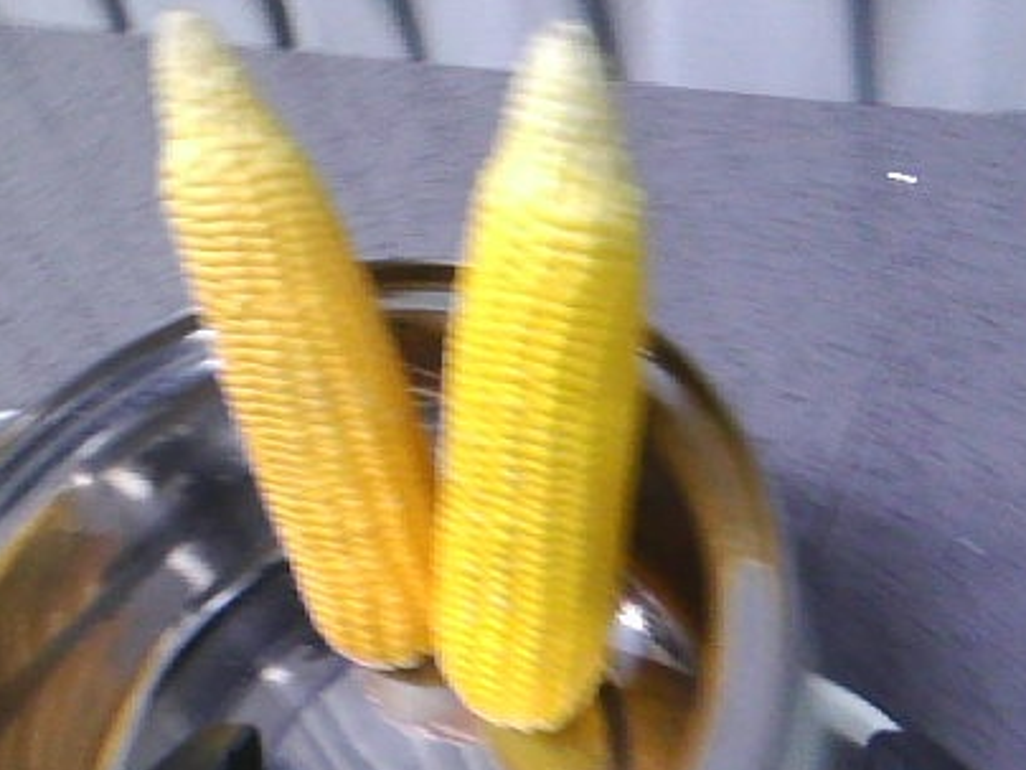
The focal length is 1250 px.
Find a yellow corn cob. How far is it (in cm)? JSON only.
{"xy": [316, 379], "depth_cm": 31.4}
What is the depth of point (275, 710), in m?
0.403
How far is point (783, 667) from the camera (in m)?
0.265
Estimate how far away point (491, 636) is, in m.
0.332
